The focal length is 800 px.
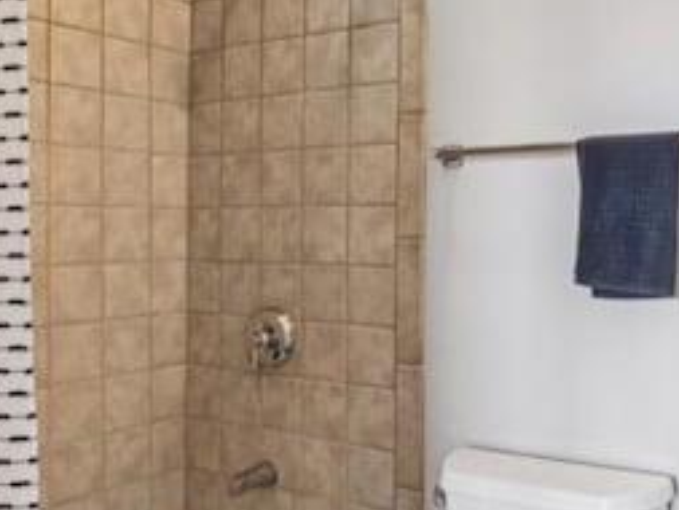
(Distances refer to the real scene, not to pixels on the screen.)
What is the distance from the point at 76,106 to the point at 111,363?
2.25 feet

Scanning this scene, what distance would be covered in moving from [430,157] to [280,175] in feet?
1.54

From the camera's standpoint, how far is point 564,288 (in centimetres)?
175

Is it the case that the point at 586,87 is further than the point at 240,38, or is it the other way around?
the point at 240,38

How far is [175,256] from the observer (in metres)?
2.44

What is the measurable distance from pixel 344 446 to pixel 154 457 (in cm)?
60

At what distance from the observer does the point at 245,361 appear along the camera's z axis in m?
2.32

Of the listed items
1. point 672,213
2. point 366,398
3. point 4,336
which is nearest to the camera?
point 4,336

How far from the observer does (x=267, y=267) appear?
2265 mm

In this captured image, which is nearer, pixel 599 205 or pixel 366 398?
pixel 599 205

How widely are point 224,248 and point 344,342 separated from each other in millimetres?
491

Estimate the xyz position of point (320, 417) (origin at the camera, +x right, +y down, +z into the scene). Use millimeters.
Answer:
(-38, 429, 2159)

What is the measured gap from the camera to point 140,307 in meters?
2.35

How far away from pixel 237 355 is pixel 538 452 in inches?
36.7

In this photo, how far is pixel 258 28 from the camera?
2283 mm

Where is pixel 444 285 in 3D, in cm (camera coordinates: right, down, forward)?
(26, 8, 194)

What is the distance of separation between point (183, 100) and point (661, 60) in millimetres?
1402

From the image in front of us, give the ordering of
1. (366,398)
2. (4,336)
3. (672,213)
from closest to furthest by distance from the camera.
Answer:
1. (4,336)
2. (672,213)
3. (366,398)

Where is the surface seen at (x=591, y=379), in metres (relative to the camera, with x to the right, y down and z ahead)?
(0.56, 0.28, 1.71)

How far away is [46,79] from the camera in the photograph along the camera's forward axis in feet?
6.94

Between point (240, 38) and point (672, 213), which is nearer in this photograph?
point (672, 213)

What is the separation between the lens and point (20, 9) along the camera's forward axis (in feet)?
3.65

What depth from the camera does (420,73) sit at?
1965 mm
